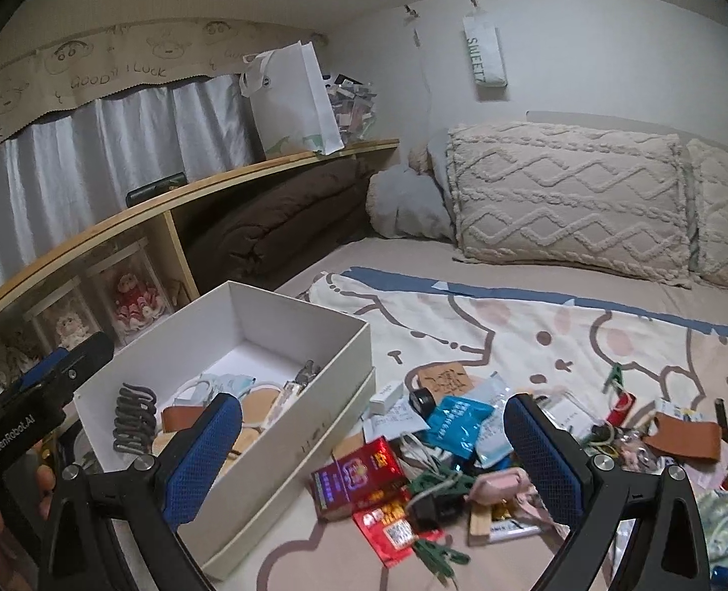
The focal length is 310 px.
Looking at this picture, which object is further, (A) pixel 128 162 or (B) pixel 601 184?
(A) pixel 128 162

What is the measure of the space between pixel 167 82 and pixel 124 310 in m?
0.710

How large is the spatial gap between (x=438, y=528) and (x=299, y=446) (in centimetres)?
15.1

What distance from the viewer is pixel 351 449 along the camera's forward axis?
30.6 cm

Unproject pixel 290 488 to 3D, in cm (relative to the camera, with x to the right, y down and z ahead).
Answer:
(-7.2, 18.3, 24.8)

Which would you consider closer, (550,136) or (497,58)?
(550,136)

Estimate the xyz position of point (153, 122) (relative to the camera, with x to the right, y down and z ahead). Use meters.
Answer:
(-0.639, -0.529, 0.668)

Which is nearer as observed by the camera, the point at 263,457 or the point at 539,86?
the point at 263,457

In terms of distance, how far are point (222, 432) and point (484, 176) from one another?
77.1 cm

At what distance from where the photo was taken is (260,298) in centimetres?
43.4

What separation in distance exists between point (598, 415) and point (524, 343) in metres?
0.166

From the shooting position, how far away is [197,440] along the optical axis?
0.074 metres

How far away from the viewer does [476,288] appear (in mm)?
577

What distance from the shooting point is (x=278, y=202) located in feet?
2.289

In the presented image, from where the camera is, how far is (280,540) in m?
0.219

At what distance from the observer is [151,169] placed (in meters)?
0.701

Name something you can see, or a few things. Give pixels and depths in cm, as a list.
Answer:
- white box [291, 313]: 40.9 cm
- blue pouch [455, 421]: 29.0 cm
- pink case [503, 482]: 20.5 cm
- red packet [357, 474]: 25.5 cm

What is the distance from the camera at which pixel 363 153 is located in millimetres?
1159
